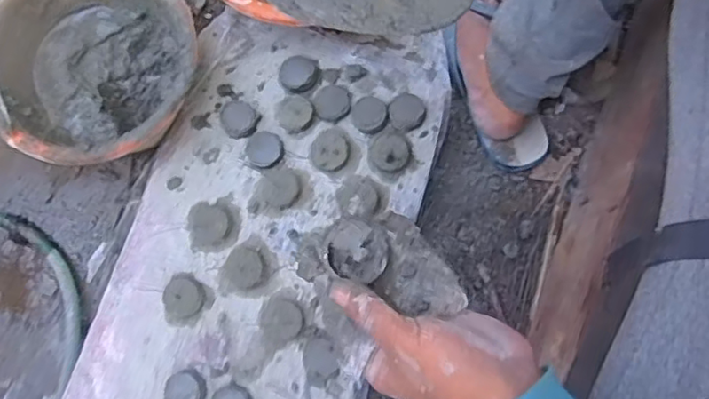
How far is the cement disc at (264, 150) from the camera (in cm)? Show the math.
Endpoints: (244, 151), (284, 151)
Real size ≈ 4.9 cm
Size in pixels = 284 - 244 = 40 px
Focal length ≈ 600 px
Distance = focal length * real size / size in pixels = 600 * 4.9 / 40 = 73.5 cm
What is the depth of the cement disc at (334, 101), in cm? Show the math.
Endpoints: (311, 100), (351, 99)
Real size ≈ 4.9 cm
Size in pixels = sqrt((351 - 311)^2 + (100 - 99)^2) = 40 px
Distance = focal length * real size / size in pixels = 600 * 4.9 / 40 = 73.5 cm
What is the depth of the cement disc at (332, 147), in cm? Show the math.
Endpoints: (329, 128), (329, 172)
Real size ≈ 5.3 cm
Size in pixels = 172 - 128 = 44 px
Distance = focal length * real size / size in pixels = 600 * 5.3 / 44 = 72.3 cm
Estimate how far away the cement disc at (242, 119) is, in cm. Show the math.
Endpoints: (219, 117), (259, 117)
Real size ≈ 4.9 cm
Size in pixels = 259 - 219 = 40 px
Distance = focal length * real size / size in pixels = 600 * 4.9 / 40 = 73.5 cm
